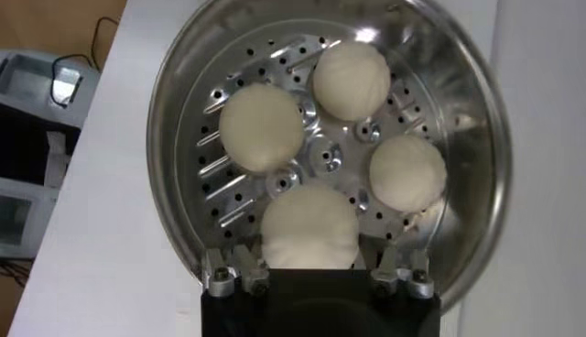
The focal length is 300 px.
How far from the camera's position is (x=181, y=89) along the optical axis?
0.244 metres

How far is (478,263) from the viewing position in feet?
0.777

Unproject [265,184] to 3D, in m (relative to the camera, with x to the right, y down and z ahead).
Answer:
(-0.029, 0.014, 0.280)

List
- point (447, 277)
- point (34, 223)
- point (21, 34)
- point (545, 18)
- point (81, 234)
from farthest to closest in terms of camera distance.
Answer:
1. point (21, 34)
2. point (34, 223)
3. point (545, 18)
4. point (81, 234)
5. point (447, 277)

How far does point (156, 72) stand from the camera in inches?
16.50

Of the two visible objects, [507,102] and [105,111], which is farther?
[507,102]

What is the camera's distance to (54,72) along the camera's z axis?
2.907 ft

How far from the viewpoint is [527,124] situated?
50.3 centimetres

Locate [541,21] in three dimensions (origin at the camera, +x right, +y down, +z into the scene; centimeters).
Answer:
(40.7, -24.6, 49.4)

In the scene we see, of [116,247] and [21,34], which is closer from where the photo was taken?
[116,247]

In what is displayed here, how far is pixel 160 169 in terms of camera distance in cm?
20.5

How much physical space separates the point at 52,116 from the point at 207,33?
847mm

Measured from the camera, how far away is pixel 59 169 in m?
0.786

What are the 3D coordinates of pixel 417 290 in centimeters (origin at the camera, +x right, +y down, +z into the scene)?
(5.9, 5.9, 14.6)

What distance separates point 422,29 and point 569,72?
398 millimetres

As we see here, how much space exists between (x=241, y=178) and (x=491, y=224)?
21.7cm

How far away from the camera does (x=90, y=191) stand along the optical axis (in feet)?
1.260

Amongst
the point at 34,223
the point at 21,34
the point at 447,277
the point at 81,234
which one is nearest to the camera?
the point at 447,277

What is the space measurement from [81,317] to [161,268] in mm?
105

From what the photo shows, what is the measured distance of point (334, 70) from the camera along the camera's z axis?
27.2cm

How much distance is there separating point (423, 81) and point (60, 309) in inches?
19.63

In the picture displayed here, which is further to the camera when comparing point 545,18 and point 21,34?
point 21,34

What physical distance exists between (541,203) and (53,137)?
1117 mm
